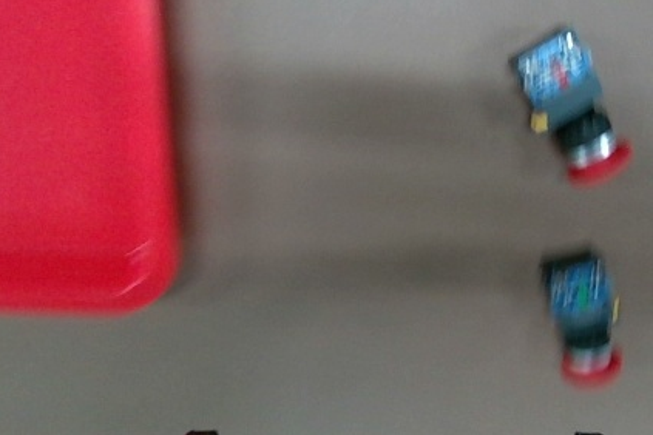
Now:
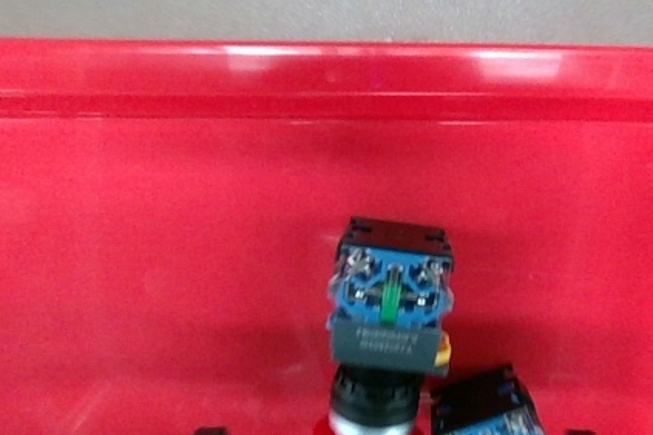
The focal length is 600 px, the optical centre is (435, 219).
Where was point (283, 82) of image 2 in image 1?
out of view
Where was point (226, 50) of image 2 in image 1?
out of view
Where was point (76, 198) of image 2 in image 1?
out of view
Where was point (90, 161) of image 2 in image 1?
out of view
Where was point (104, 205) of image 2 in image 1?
out of view
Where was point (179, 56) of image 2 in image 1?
out of view
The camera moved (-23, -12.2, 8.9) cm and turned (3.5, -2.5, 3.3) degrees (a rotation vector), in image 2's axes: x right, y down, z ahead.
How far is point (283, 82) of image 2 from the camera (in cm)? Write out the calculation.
In image 1: out of view, so can't triangulate
Depth by eye: about 15.5 cm
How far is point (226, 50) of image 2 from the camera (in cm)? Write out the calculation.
In image 1: out of view, so can't triangulate
Depth by eye: about 15.4 cm
